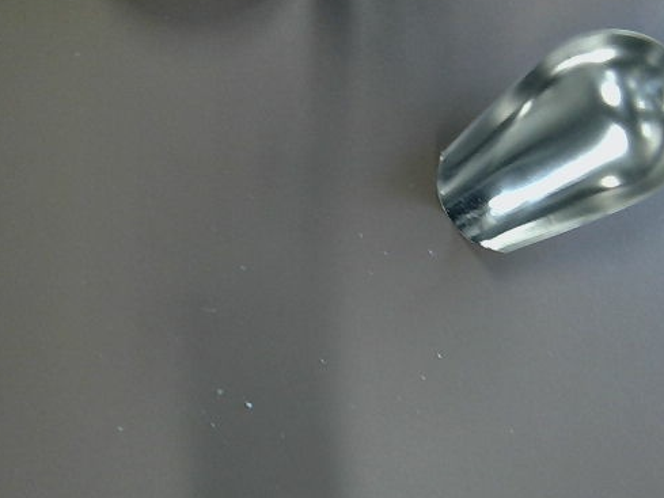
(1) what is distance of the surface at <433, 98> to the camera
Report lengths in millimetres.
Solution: 383mm or so.
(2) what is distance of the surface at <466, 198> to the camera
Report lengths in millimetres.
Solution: 366mm or so.
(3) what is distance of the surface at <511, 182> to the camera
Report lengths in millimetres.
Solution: 358mm or so.
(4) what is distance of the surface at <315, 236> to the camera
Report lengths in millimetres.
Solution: 386mm or so.
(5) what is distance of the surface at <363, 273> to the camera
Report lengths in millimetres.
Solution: 382mm or so.
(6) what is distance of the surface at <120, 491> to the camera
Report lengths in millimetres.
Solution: 390mm or so.
